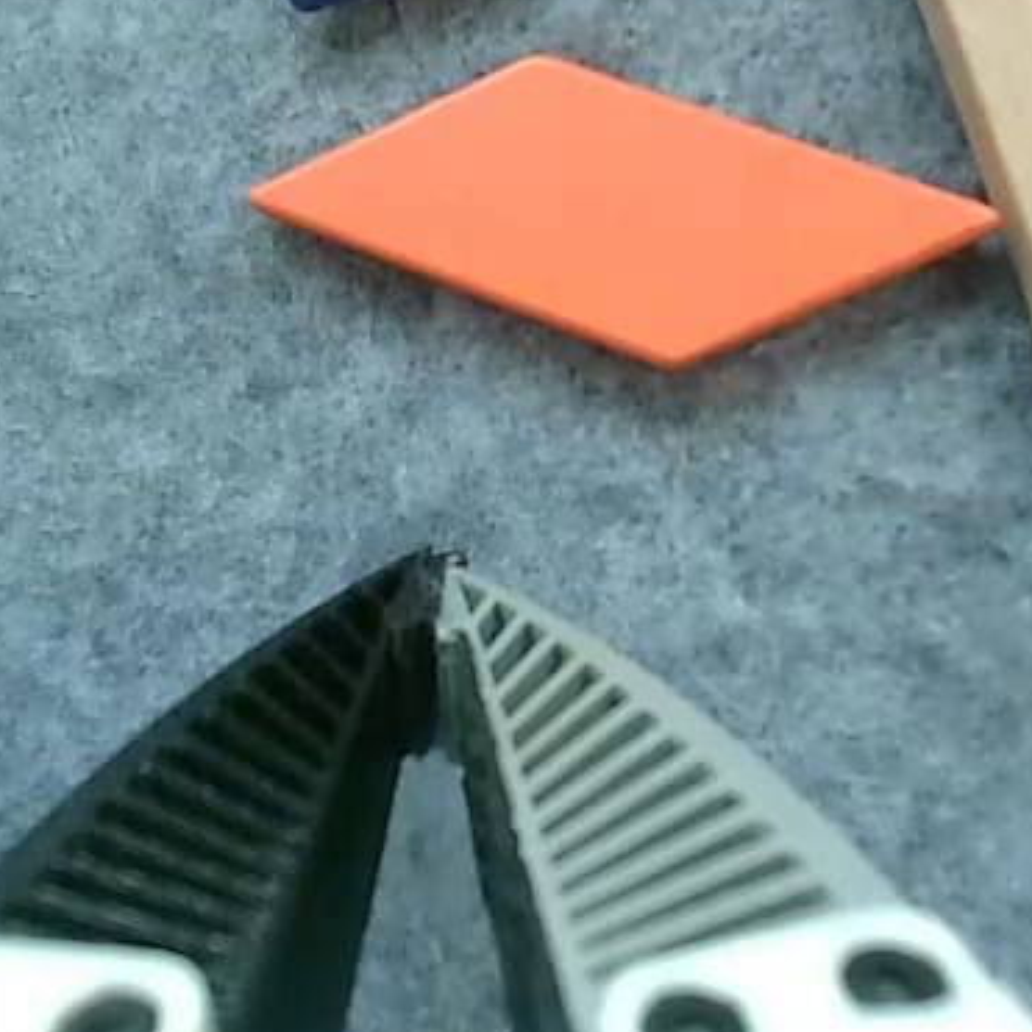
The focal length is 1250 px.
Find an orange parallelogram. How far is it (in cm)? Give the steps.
Position in the image: (660, 226)
Endpoints: (581, 335), (662, 96)
Apparent size = √((662 - 581)² + (335 - 96)²) = 252 px
Physical size ≈ 2.5 cm
Depth = focal length × physical size / apparent size = 1250 × 2.5 / 252 = 12.4 cm
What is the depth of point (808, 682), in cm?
12.8
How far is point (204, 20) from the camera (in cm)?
14.1
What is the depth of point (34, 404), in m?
0.142
